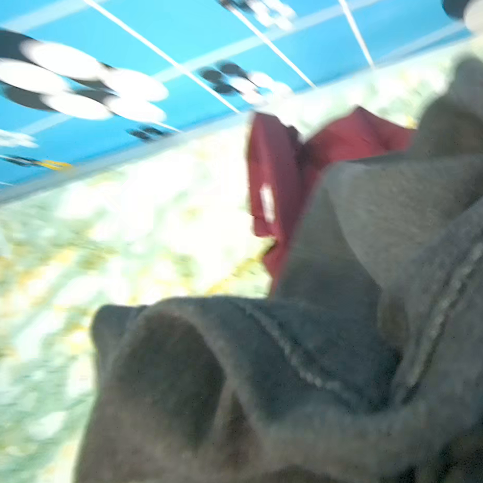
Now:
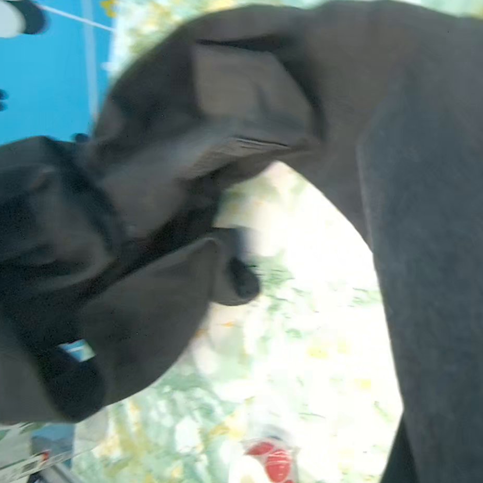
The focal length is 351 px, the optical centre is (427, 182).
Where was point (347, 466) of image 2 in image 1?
out of view
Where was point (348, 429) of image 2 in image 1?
out of view
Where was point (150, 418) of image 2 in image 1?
out of view
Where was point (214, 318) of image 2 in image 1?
out of view
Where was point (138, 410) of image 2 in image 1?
out of view
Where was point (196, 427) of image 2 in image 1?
out of view
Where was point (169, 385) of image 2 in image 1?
out of view
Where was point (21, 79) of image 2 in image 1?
out of view
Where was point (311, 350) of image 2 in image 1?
out of view
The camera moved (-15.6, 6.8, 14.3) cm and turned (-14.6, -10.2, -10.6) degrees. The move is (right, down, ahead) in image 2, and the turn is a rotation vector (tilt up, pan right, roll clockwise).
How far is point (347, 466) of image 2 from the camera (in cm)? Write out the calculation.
In image 1: out of view, so can't triangulate
Estimated depth ≈ 29.3 cm
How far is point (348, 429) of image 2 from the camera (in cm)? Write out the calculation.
In image 1: out of view, so can't triangulate
Estimated depth ≈ 29.5 cm
